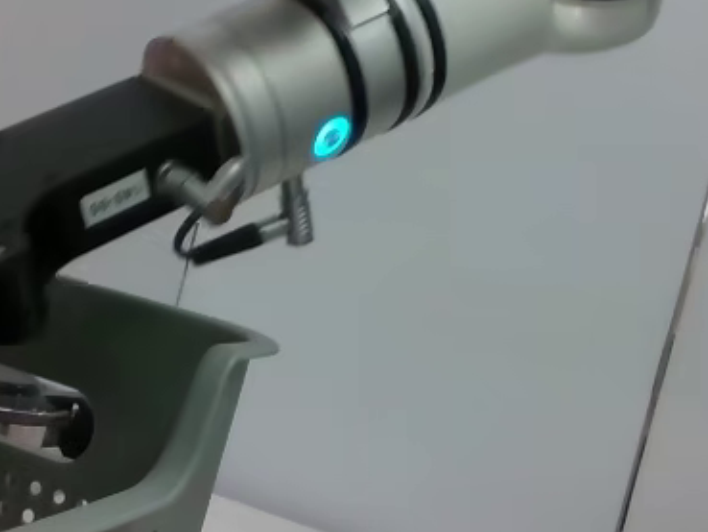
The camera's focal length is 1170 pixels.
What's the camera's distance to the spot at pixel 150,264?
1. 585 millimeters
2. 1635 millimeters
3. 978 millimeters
3
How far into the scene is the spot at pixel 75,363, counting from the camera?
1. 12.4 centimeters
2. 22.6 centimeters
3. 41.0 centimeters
3
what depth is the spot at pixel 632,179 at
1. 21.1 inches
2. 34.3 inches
2
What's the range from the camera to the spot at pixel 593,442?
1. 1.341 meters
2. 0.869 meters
2
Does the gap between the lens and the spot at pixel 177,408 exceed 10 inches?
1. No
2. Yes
2
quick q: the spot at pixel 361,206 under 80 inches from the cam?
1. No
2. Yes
2
